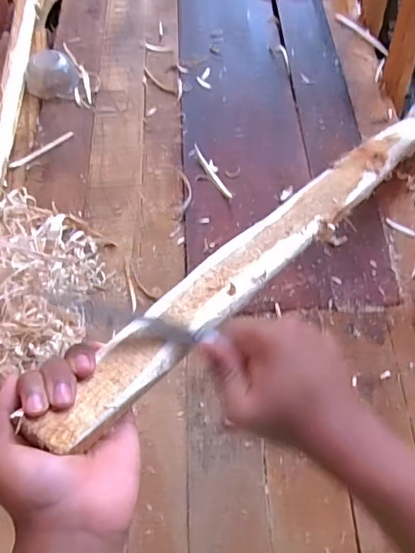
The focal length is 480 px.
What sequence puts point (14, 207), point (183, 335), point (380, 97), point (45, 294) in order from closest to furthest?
point (183, 335) < point (45, 294) < point (14, 207) < point (380, 97)

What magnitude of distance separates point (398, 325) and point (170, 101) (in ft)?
1.725

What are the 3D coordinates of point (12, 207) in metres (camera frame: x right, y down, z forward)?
(-0.280, -0.099, 0.702)

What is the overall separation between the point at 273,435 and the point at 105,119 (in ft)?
2.156

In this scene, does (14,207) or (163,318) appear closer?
(163,318)

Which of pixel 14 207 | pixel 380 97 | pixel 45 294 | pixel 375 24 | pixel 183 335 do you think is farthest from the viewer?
pixel 375 24

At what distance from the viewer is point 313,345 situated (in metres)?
0.354

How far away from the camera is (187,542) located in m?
0.498

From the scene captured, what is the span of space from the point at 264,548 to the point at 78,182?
1.844ft

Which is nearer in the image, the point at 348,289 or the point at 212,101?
the point at 348,289

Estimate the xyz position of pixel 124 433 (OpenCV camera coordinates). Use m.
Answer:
(-0.055, 0.104, 0.316)

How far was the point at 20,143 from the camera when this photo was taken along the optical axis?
78.9 centimetres

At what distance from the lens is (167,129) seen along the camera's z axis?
0.800 metres

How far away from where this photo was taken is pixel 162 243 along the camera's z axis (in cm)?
68.4

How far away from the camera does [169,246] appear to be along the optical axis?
680 mm

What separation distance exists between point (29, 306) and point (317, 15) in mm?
779

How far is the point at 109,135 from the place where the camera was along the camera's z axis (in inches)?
31.57

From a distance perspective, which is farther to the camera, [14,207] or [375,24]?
[375,24]

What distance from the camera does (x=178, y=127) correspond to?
80.0cm

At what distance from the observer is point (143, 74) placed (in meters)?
0.873

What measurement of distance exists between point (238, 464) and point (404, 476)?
251 mm

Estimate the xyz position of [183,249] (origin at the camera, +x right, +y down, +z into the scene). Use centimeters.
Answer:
(-3.4, -3.8, 67.7)

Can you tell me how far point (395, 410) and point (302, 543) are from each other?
183 millimetres
